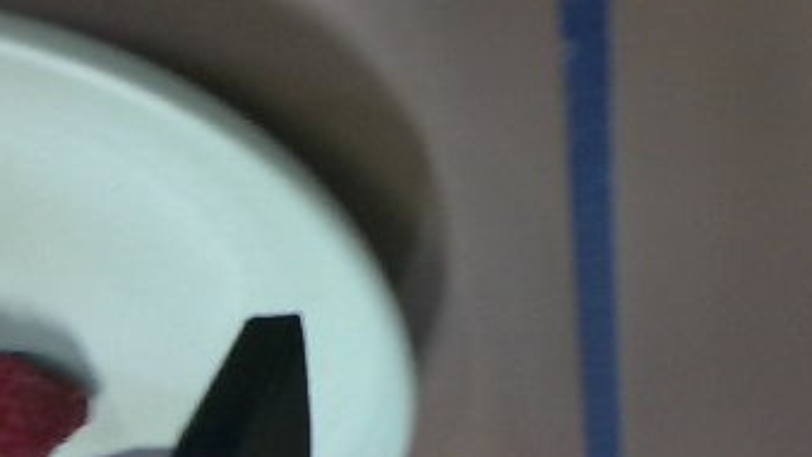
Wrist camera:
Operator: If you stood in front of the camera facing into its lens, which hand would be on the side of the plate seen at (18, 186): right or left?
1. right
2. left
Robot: 1. right
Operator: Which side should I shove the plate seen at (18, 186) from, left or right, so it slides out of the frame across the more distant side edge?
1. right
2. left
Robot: 2. left
